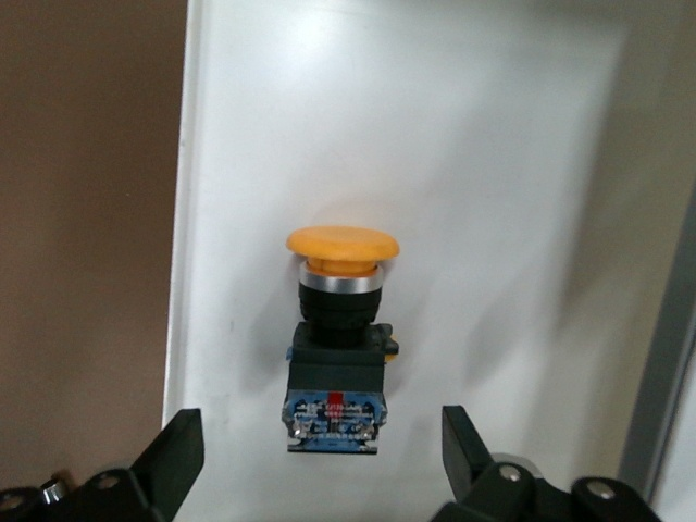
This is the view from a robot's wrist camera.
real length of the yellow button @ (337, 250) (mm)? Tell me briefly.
In real life, the yellow button @ (337, 250) is about 41 millimeters long.

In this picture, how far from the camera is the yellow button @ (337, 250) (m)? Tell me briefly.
From the lens, the yellow button @ (337, 250) is about 0.151 meters away.

